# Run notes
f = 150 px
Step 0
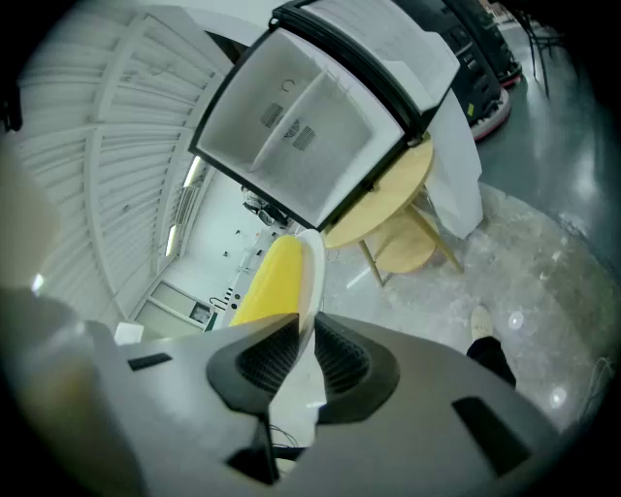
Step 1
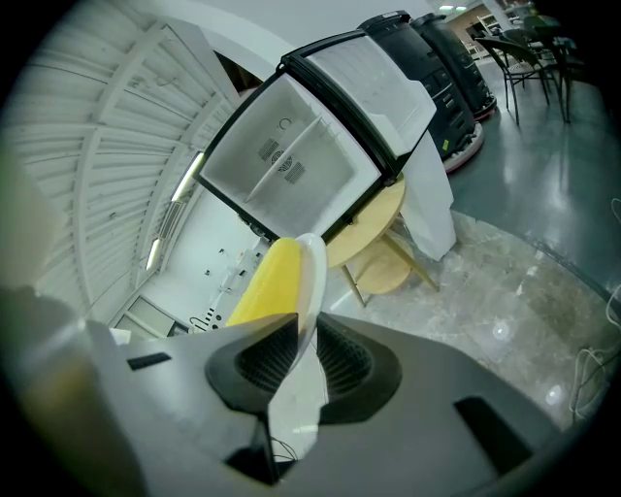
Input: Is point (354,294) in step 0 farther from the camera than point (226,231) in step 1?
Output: No
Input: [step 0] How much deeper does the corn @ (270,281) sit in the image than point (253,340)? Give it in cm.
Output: 6.1
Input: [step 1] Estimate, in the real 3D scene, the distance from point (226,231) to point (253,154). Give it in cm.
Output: 380.7
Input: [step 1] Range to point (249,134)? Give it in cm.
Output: 43.5
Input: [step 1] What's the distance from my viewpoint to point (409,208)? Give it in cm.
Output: 67.4
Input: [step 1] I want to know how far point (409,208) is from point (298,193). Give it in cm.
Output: 58.0
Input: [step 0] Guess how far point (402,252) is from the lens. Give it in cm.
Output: 67.3
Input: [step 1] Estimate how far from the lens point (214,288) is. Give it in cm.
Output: 425.8
